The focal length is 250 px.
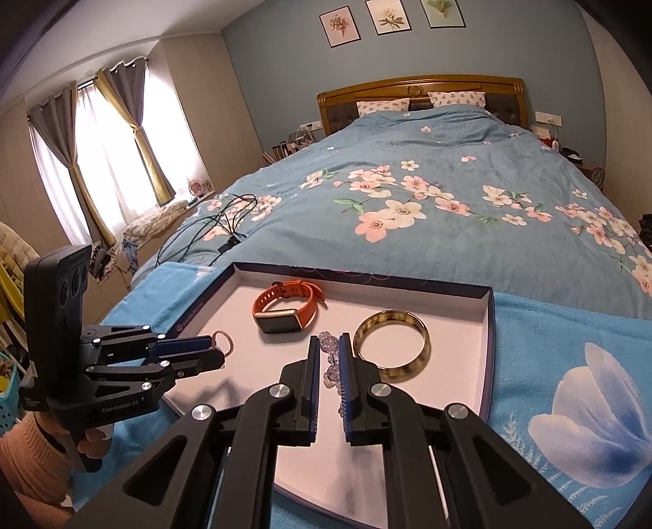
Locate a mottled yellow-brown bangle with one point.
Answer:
[390,352]

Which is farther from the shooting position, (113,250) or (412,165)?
(113,250)

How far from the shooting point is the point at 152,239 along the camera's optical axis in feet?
5.746

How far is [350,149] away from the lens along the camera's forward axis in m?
0.951

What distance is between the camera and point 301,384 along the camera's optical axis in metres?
0.081

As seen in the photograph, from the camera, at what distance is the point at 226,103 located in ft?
6.681

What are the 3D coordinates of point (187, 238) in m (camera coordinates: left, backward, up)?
(0.518, -0.816, 0.161)

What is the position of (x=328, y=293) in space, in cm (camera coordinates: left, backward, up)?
(-0.1, -25.6, -1.1)

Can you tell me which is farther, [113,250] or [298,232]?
[113,250]

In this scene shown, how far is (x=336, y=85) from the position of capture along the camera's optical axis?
1.758 metres

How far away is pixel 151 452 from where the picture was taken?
1.58 inches

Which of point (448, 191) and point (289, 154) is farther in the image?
point (289, 154)

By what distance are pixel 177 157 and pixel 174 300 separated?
8.264 feet

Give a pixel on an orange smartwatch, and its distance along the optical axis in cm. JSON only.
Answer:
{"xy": [285, 311], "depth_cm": 22.2}

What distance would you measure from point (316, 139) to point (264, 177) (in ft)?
4.726

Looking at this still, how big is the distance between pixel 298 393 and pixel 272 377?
13.8 centimetres

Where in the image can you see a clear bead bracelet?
(332, 359)

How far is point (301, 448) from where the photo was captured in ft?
0.484

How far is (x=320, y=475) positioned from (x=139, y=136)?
2790 millimetres

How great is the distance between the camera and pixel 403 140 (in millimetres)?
1012
